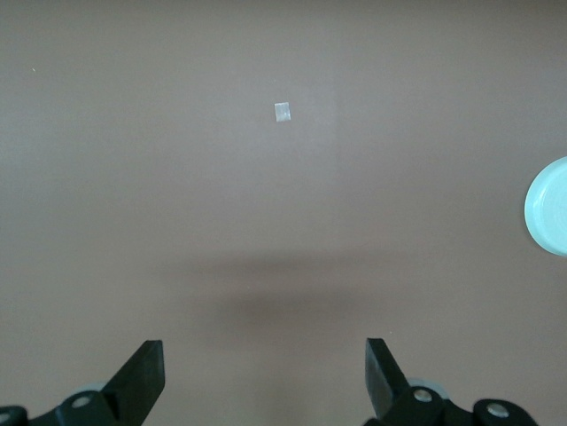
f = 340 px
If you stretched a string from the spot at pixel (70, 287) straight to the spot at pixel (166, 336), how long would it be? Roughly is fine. 195 millimetres
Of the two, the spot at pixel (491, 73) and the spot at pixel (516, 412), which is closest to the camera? The spot at pixel (516, 412)
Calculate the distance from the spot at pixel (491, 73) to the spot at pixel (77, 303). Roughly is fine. 834 millimetres
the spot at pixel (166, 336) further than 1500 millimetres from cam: No
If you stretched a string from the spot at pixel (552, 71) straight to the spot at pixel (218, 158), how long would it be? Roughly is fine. 583 millimetres
